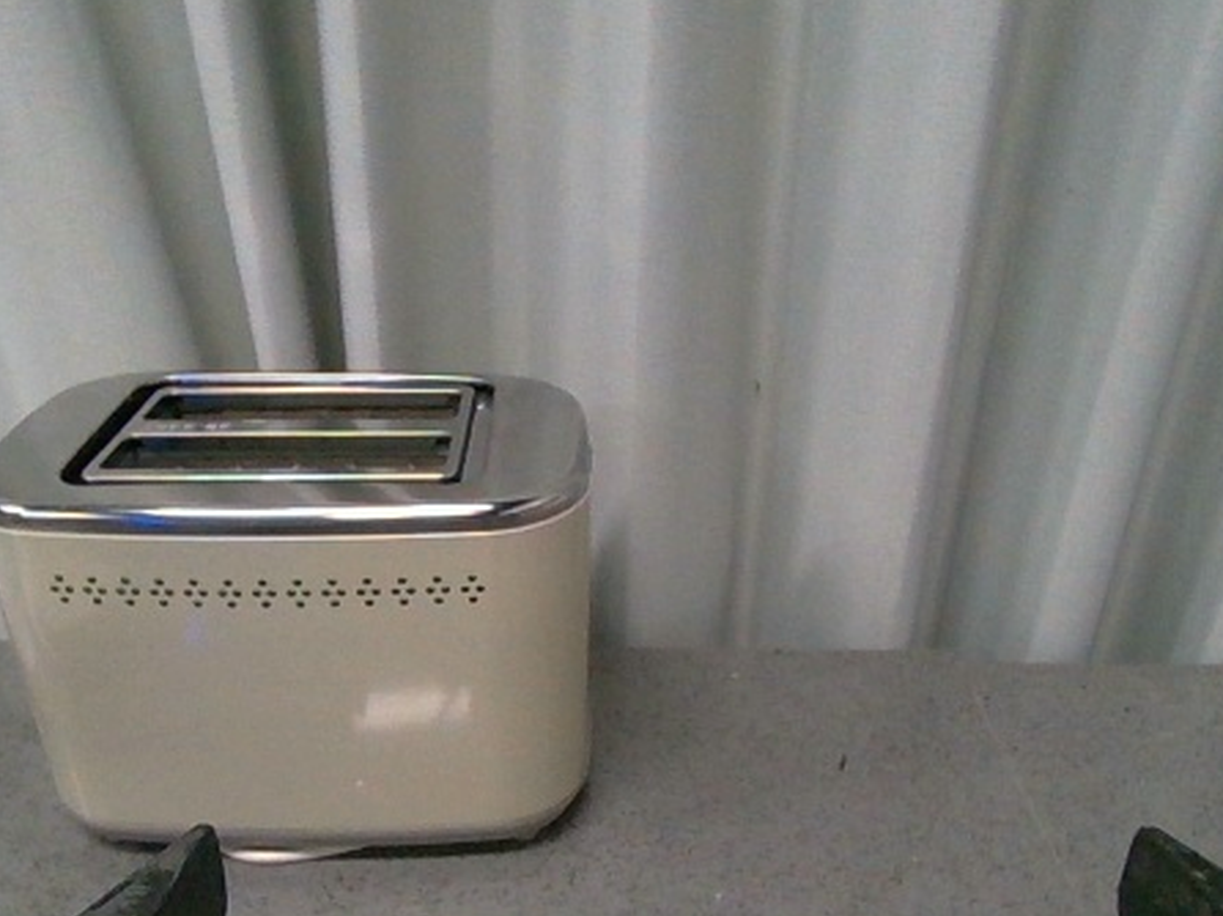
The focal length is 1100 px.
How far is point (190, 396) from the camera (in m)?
0.509
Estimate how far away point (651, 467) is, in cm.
62.1
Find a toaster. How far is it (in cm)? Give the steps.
Position in the image: (294, 596)
Edge pixels: (6, 615), (588, 615)
Span in the image = 588 - 6 = 582 px
Real span ≈ 23.7 cm
Depth = focal length * real span / span in the image = 1100 * 23.7 / 582 = 44.8 cm
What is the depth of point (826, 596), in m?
0.678
